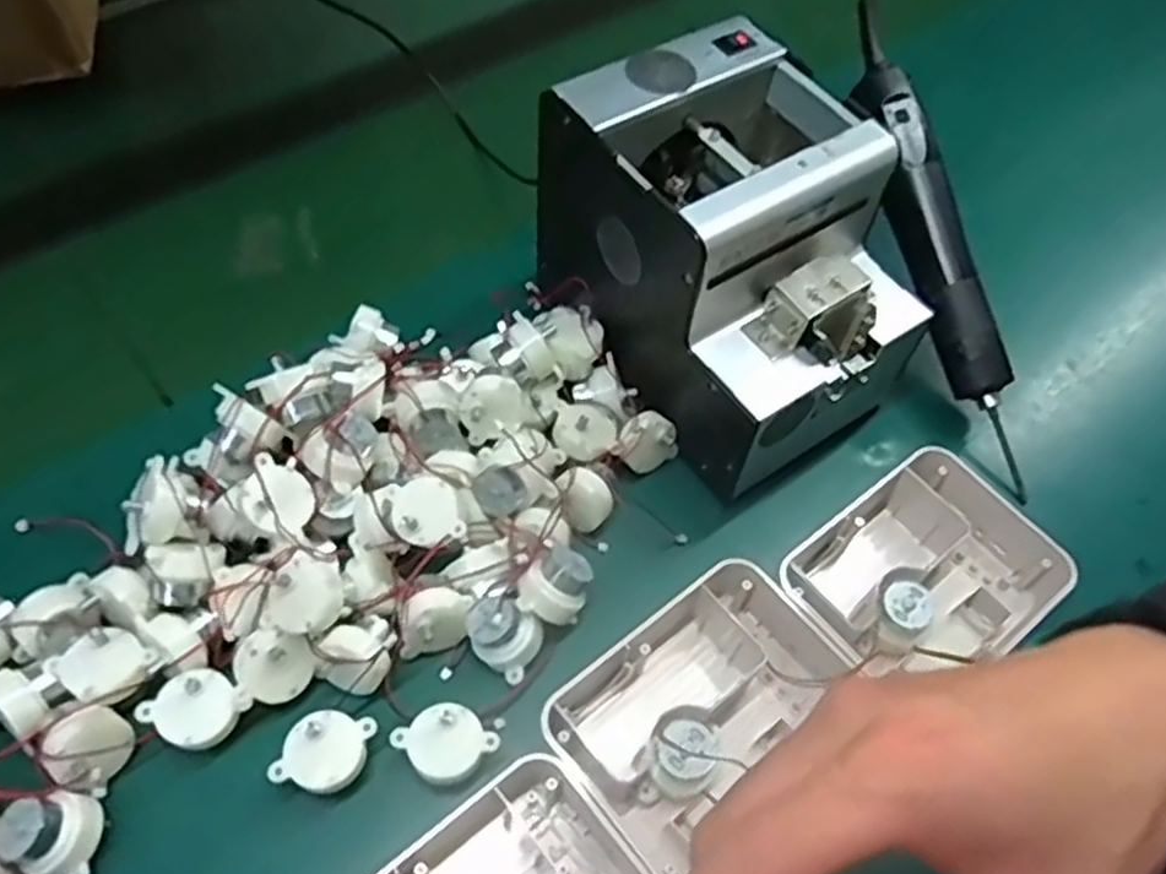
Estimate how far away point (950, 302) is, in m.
0.48
